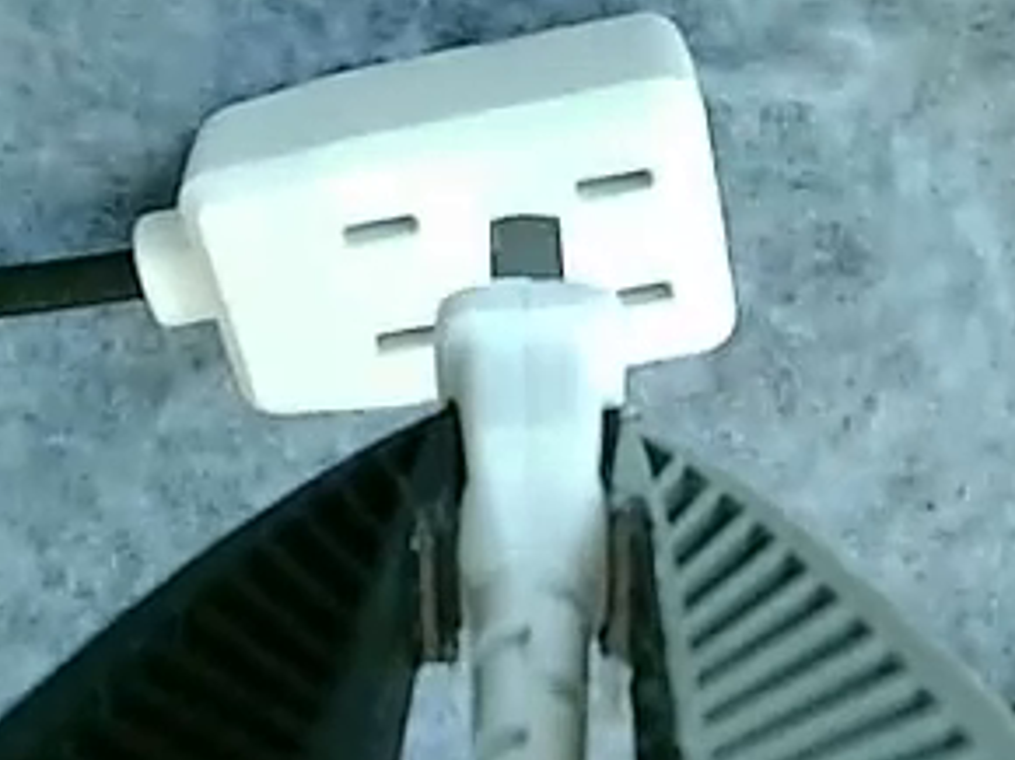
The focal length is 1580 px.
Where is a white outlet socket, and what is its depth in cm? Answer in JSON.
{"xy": [446, 215], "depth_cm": 16.8}
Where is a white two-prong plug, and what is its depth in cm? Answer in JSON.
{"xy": [526, 558], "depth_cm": 12.4}
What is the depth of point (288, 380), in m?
0.175
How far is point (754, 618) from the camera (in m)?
0.104
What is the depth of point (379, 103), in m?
0.169
